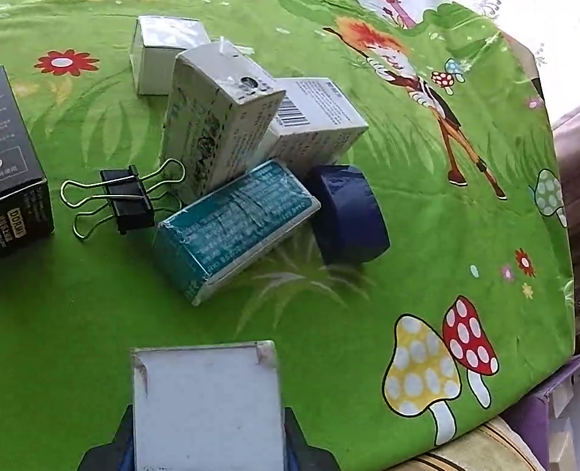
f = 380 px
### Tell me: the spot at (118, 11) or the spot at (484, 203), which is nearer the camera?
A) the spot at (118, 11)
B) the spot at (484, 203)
A

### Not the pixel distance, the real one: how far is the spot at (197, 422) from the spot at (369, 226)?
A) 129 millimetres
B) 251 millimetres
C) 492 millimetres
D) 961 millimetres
A

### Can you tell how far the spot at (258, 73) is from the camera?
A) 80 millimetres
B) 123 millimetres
B

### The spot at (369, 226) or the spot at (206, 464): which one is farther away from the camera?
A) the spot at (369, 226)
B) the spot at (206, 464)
A

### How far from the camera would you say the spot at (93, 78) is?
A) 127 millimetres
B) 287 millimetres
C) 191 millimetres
C

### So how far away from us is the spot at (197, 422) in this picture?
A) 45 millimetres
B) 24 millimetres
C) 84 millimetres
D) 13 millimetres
C

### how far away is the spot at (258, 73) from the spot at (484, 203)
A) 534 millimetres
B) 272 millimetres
B

